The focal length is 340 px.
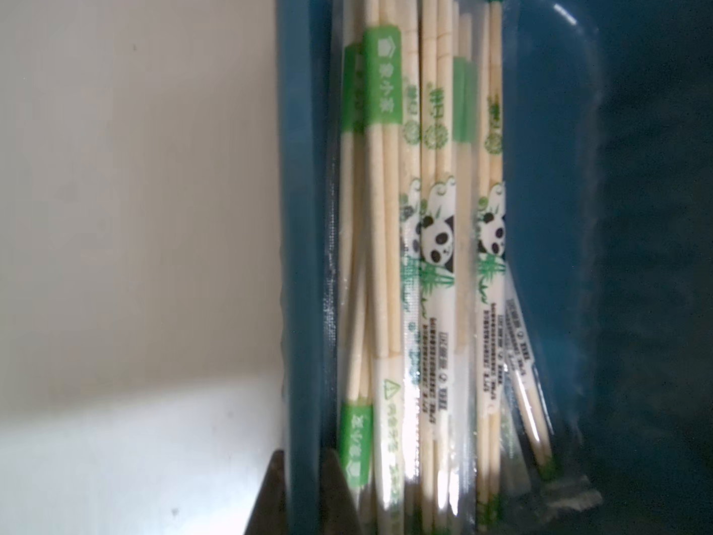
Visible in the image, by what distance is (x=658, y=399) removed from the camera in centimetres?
15.9

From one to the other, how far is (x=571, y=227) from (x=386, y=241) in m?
0.10

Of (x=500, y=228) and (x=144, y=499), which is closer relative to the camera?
(x=144, y=499)

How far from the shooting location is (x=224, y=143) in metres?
0.12

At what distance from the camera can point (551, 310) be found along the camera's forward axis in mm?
174

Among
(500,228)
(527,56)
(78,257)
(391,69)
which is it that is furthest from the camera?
(527,56)

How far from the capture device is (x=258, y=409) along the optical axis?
12.5cm

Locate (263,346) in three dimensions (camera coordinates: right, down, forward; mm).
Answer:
(-36, 28, 126)

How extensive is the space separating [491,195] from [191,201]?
0.373 ft

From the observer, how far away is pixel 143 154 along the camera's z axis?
0.10 meters

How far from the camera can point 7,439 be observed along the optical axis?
0.09 metres

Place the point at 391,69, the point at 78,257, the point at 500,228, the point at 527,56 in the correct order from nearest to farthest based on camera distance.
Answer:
1. the point at 78,257
2. the point at 391,69
3. the point at 500,228
4. the point at 527,56

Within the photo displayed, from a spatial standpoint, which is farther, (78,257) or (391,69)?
(391,69)

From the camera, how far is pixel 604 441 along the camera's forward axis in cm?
17.1

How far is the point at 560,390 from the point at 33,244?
219 millimetres

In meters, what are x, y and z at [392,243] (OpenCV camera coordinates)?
(0.012, -0.008, 0.125)

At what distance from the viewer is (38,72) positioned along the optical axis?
3.56 inches

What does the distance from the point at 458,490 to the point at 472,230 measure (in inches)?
3.77

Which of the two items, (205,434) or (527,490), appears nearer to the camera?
(205,434)

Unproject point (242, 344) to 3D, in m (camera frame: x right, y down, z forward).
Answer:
(-0.043, 0.027, 0.122)

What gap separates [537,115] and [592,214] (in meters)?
0.05

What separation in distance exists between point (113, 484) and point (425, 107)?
0.533 ft

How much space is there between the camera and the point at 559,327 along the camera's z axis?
175mm
